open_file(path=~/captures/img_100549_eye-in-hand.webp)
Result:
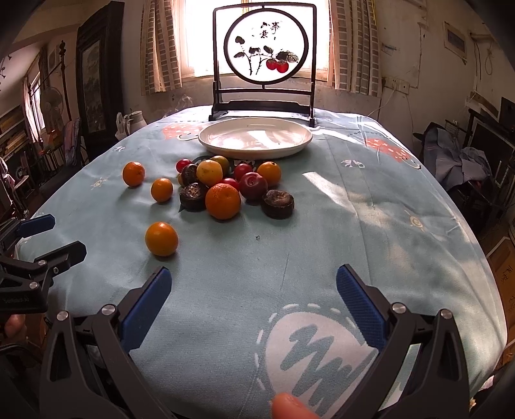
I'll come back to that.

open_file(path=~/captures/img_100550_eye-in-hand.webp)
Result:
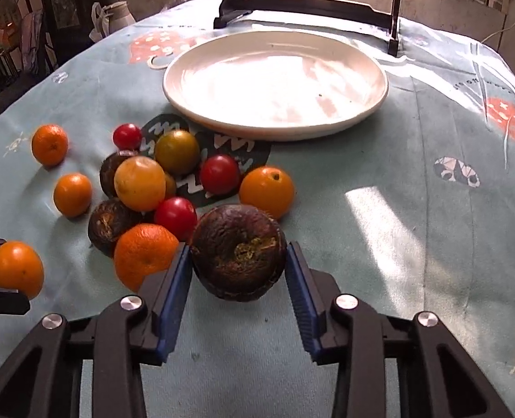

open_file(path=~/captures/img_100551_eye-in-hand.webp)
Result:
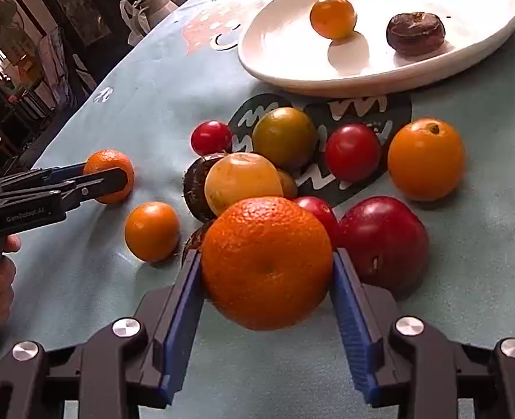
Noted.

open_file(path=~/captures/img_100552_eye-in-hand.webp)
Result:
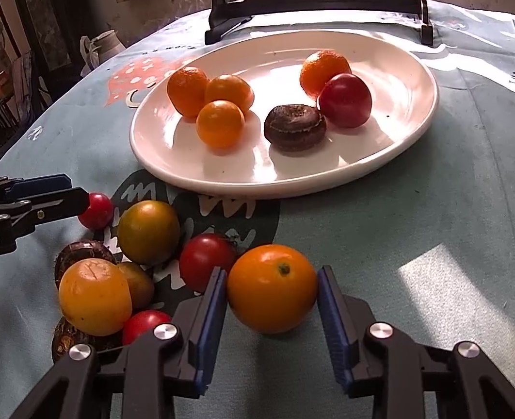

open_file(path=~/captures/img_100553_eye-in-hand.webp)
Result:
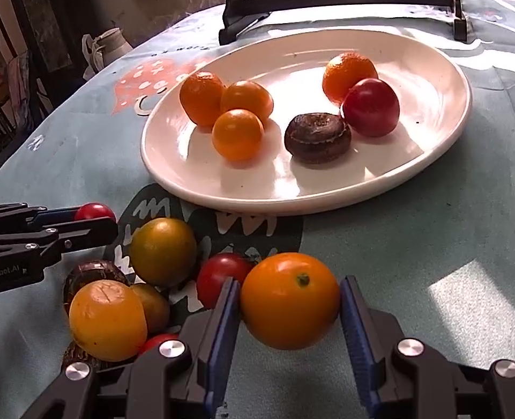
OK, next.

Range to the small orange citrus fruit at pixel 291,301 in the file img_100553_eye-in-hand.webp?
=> ~4.1 inches
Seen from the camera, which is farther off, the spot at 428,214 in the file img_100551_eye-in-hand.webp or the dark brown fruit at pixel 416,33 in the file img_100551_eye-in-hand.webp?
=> the dark brown fruit at pixel 416,33 in the file img_100551_eye-in-hand.webp
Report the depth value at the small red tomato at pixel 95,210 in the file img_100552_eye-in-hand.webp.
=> ~7.8 inches
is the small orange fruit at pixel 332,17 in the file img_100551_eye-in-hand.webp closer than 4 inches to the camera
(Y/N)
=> N
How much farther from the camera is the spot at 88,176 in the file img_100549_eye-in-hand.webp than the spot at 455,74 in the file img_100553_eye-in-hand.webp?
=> 6.4 inches
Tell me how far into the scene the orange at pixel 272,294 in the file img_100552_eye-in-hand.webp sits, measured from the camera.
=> ~4.2 inches
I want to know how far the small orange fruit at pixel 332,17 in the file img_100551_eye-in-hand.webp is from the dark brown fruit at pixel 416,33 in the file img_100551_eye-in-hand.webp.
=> ~3.0 inches
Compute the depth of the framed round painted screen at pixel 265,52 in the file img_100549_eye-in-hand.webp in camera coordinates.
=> ~19.9 inches
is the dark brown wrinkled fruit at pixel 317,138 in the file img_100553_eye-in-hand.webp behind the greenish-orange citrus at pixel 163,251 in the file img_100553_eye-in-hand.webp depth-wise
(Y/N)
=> Y
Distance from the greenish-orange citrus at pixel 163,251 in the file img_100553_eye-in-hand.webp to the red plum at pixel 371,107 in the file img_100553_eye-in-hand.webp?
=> ~5.8 inches
